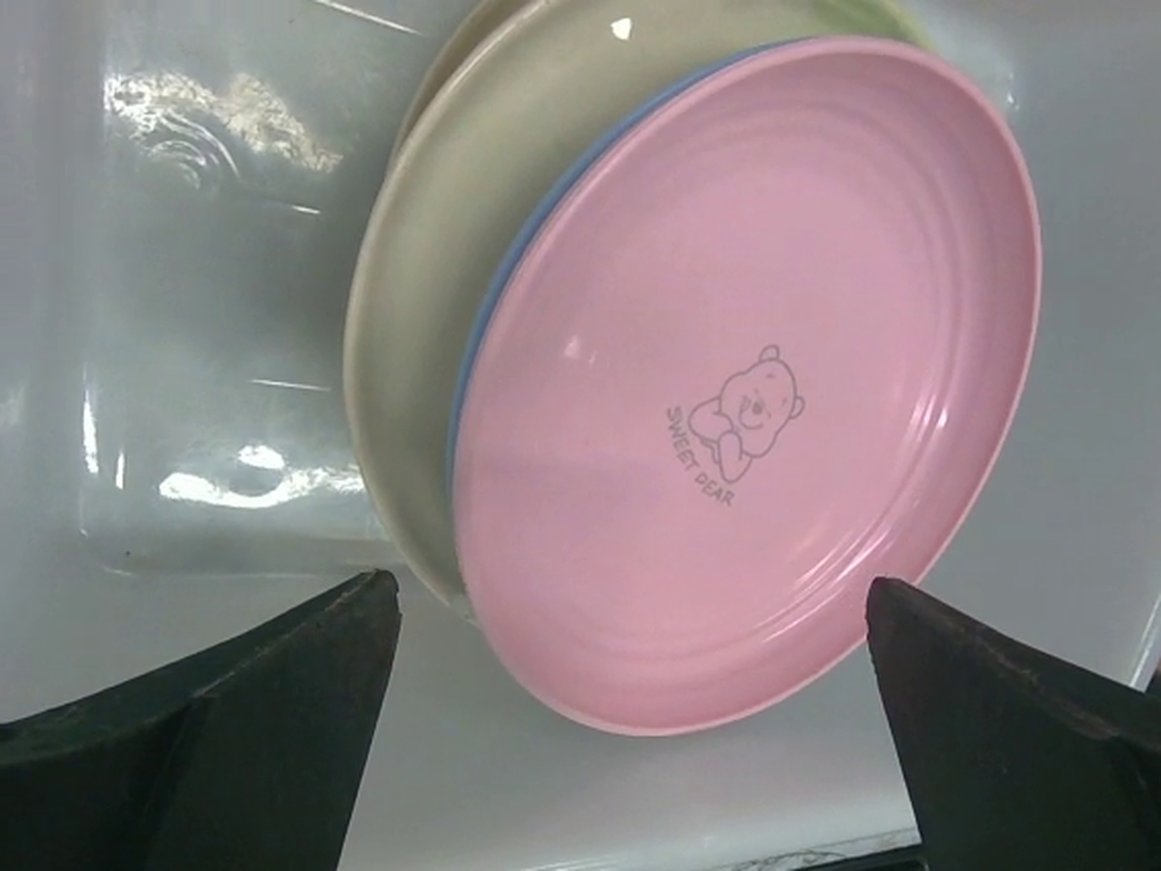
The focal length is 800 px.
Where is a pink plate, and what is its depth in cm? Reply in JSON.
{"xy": [751, 369], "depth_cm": 23.1}
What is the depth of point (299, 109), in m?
0.226
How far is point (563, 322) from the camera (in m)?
0.189
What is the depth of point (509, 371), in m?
0.180
